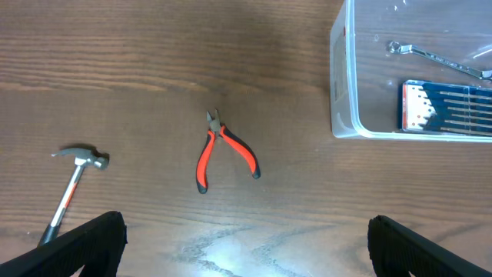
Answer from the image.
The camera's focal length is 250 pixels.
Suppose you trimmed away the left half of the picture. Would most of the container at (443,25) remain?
yes
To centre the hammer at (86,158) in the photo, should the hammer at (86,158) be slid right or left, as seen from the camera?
right
